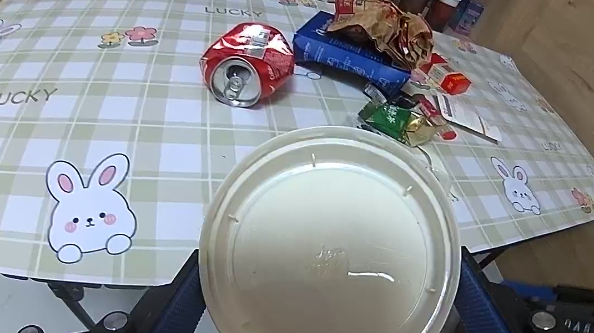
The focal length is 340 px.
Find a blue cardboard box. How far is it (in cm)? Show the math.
Position in the image: (313, 46)
Endpoints: (300, 28), (392, 96)
Span in pixels = sqrt((392 - 300)^2 + (96 - 28)^2) = 114 px
Physical span: about 14.4 cm
Distance = focal length * physical span / span in pixels = 340 * 14.4 / 114 = 42.9 cm
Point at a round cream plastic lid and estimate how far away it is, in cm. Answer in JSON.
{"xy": [328, 254], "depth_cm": 11.8}
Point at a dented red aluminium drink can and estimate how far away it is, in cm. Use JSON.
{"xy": [248, 64], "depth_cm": 30.1}
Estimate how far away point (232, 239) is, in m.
0.113
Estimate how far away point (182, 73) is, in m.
0.341
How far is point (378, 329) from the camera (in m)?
0.111
